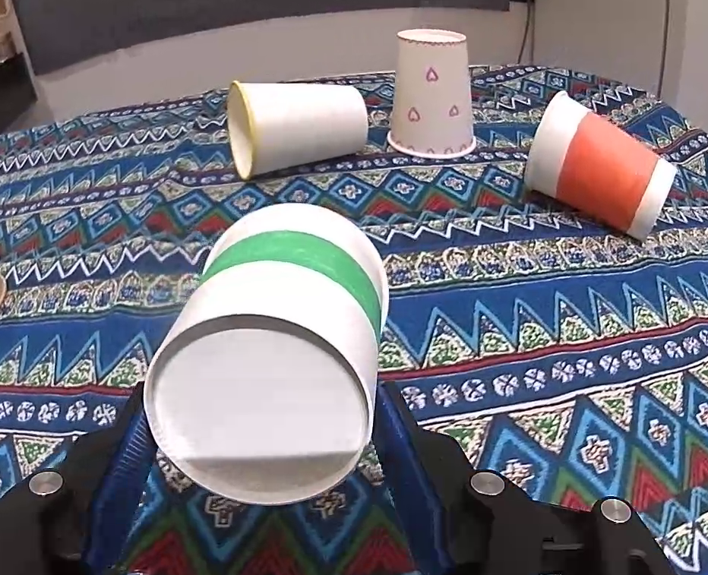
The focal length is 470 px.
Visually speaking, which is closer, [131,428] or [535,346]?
[131,428]

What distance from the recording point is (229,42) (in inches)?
35.83

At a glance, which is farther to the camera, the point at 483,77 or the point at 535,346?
the point at 483,77

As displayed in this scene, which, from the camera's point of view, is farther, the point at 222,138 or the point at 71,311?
the point at 222,138

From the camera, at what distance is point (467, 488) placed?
78 mm

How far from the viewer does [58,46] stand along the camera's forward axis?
2.663ft

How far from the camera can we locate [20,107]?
808 mm

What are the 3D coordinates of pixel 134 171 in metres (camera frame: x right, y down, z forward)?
(-0.184, -0.100, 0.359)

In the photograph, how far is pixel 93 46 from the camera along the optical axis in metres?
0.84

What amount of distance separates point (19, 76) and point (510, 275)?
3.635 ft

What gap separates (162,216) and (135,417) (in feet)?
0.75

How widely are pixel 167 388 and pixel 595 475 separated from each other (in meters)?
0.16

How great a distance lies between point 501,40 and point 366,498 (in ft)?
3.79

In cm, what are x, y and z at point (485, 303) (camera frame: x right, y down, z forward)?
(6.7, 0.8, 23.1)

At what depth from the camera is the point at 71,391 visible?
187 mm

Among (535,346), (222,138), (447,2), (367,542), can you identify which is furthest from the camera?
(447,2)

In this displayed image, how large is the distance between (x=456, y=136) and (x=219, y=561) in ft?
1.05

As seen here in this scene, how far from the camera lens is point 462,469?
0.09m

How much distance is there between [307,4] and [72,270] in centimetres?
88.1

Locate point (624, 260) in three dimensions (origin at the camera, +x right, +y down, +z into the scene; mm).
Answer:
(169, -15, 255)

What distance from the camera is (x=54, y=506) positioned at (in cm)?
6.0

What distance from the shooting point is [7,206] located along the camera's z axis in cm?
32.8

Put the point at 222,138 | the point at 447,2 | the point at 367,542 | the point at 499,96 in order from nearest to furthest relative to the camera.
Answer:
the point at 367,542 < the point at 222,138 < the point at 499,96 < the point at 447,2
